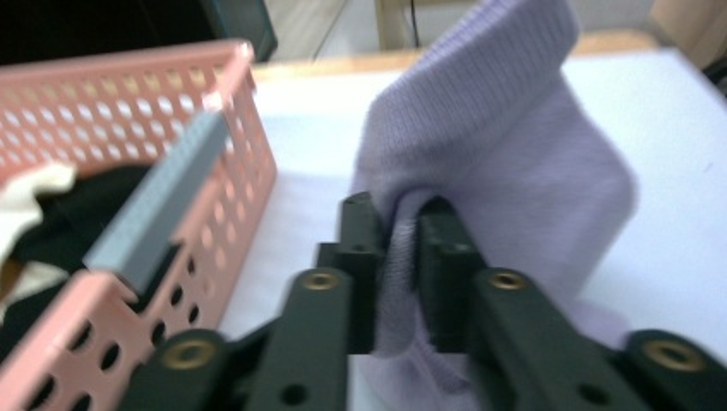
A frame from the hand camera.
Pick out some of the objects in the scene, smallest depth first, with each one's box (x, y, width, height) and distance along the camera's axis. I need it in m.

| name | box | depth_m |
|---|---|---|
| white cloth | [0, 262, 69, 63] | 0.207 |
| black cloth | [0, 166, 149, 197] | 0.218 |
| white cloth | [0, 163, 77, 102] | 0.226 |
| pink plastic basket | [0, 41, 276, 370] | 0.238 |

